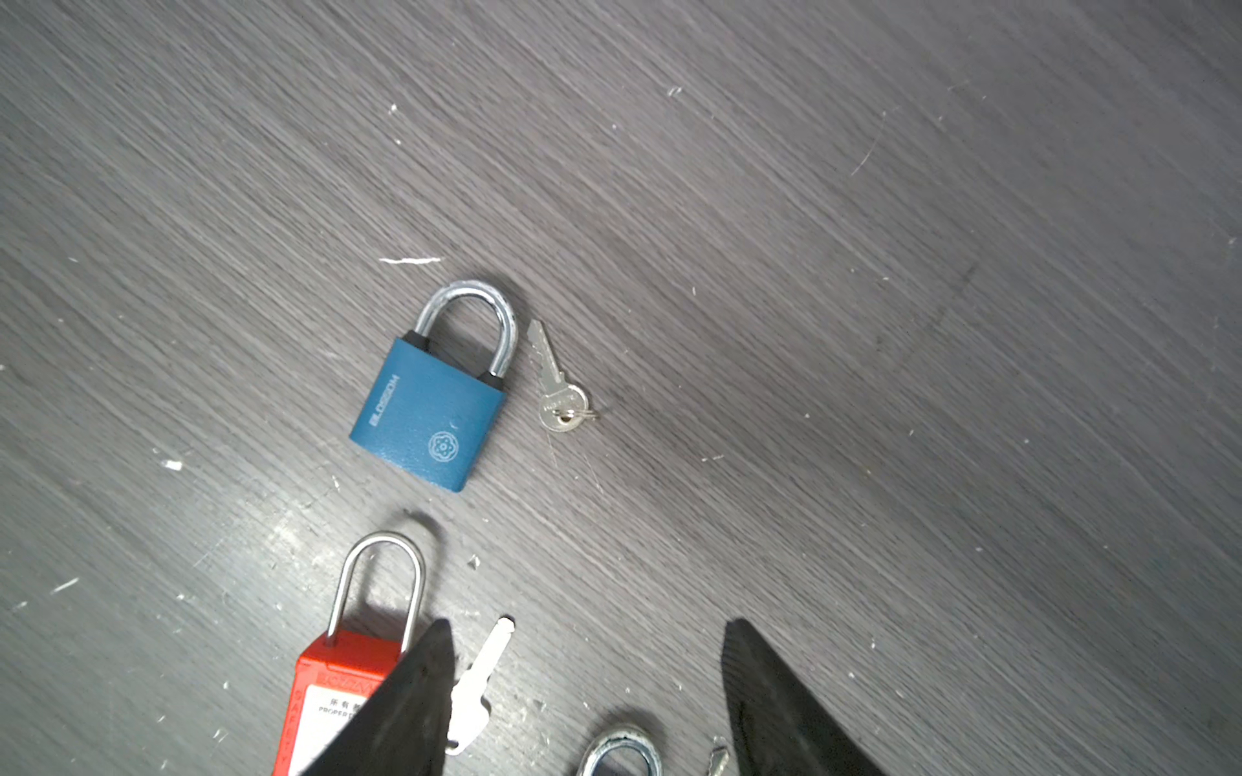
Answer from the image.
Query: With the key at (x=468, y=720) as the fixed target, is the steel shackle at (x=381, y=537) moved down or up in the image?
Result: down
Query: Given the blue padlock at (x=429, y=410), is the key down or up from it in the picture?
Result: down
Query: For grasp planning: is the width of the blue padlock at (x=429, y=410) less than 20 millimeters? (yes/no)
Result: no
